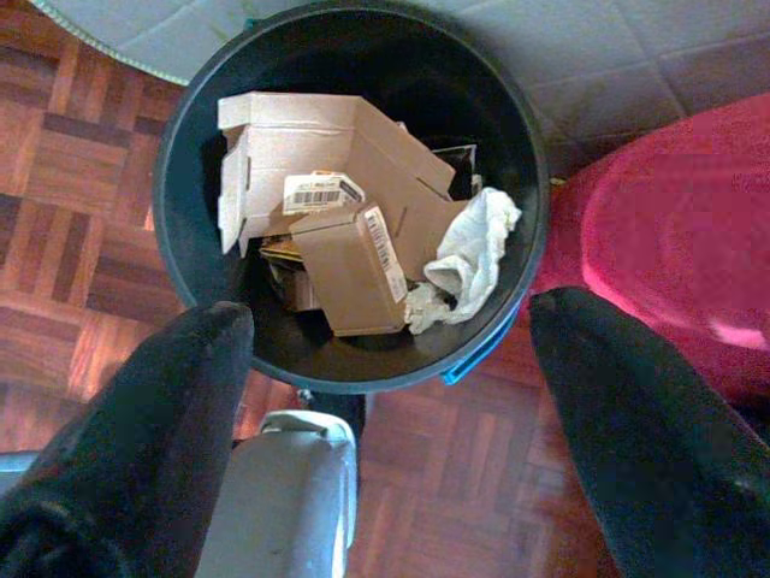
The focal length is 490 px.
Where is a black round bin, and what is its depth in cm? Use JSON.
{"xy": [407, 60], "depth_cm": 37.3}
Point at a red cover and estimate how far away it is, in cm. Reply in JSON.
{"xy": [662, 225], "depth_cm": 26.1}
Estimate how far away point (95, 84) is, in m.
0.646
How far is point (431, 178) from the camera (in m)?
0.391
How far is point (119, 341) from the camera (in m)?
0.641
